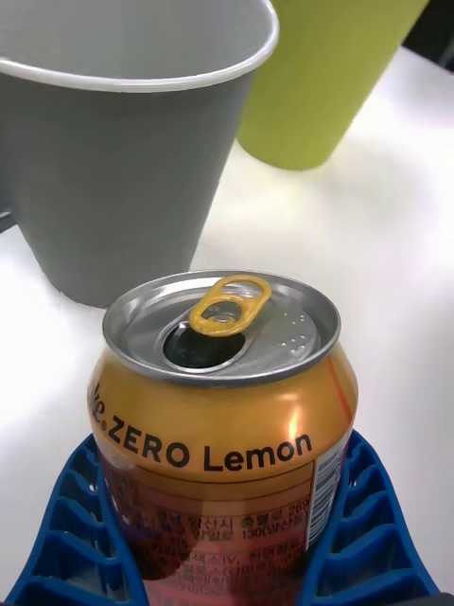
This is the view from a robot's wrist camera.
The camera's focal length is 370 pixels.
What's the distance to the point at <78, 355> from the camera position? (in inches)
13.0 in
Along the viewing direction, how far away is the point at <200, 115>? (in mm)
195 mm
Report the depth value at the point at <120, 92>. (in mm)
161 mm
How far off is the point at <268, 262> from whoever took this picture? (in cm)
42.8 cm
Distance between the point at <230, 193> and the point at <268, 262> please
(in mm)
115 mm
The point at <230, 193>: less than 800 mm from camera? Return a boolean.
True
